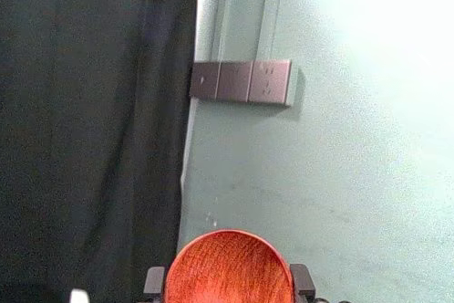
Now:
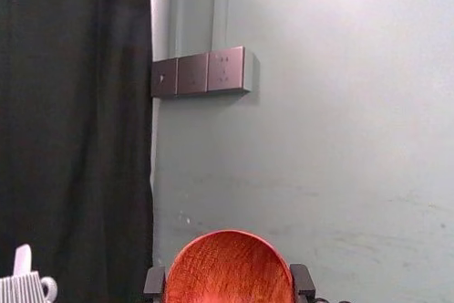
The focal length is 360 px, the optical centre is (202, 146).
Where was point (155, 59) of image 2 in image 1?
[197, 60]
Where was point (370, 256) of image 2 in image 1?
[396, 291]
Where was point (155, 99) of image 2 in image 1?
[193, 99]
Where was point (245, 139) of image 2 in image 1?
[281, 153]
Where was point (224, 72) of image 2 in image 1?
[268, 84]
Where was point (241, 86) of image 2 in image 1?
[283, 101]
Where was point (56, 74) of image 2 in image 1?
[99, 69]
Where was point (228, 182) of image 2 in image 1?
[258, 194]
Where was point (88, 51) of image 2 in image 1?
[132, 47]
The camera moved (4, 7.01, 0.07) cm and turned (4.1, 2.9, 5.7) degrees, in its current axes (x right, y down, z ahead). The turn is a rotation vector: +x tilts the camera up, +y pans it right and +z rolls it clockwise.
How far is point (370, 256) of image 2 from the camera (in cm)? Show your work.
In image 1: (396, 291)
Lens distortion: small
Corrected for the turn = (396, 291) rotated by (-4.1, -2.9, -5.7) degrees = (393, 298)
Parallax in y = 298 − 256 = 42 px
Pixels from centre = 298 − 146 = 152 px
Depth = (focal length × move down − pixels from centre × move ahead) / parallax = (360 × 7.01 − 152 × 0.07) / 42 = (2523.6 − 10.64) / 42 = 2512.96 / 42 = 59.8 cm
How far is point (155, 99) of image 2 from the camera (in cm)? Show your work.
In image 1: (193, 99)
Lens distortion: small
Corrected for the turn = (193, 99) rotated by (-4.1, -2.9, -5.7) degrees = (172, 127)
Parallax in y = 127 − 99 = 28 px
Pixels from centre = 127 − 146 = -19 px
Depth = (focal length × move down − pixels from centre × move ahead) / parallax = (360 × 7.01 − (-19) × 0.07) / 28 = (2523.6 − (-1.33)) / 28 = 2524.93 / 28 = 90.2 cm
